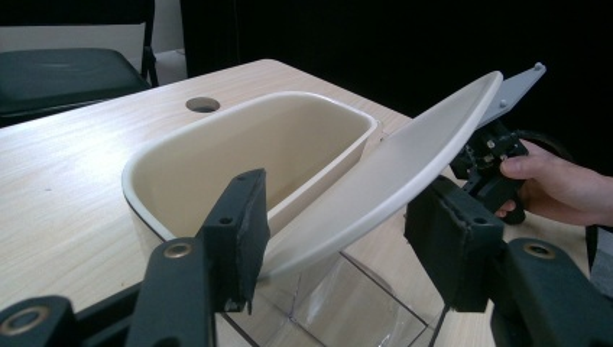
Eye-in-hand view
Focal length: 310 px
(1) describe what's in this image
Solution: A cream open container with a tilted cream lid or plate beside it sits on a light table between dark gripper jaws, with a clear box below, a hand holding a black device on the right and a dark chair behind.
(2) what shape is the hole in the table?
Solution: round
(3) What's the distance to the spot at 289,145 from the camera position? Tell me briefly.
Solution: 25 cm from the camera.
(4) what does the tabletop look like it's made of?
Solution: light wood or wood laminate
